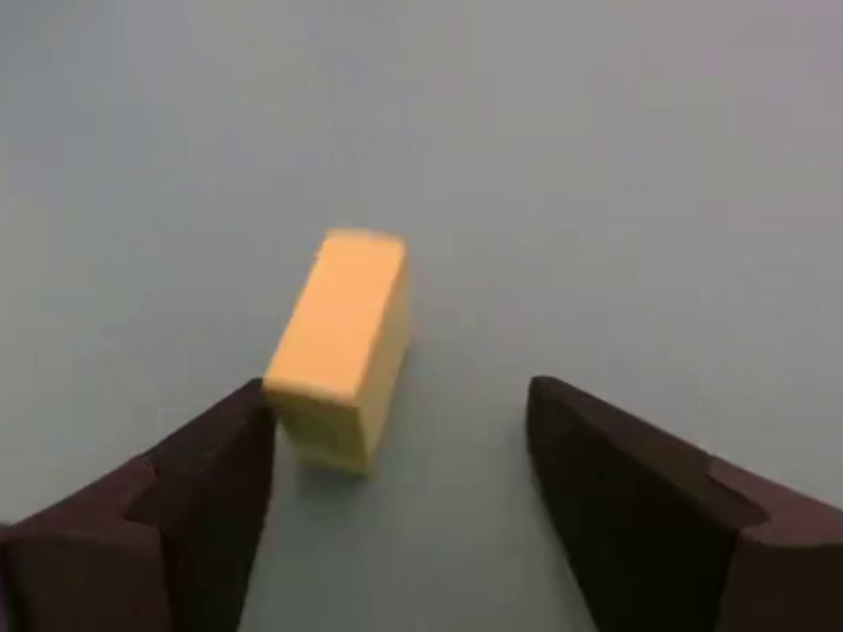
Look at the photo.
my fingertips and the block at (x=344, y=342), less than 1 cm apart?
A) No B) Yes
-> A)
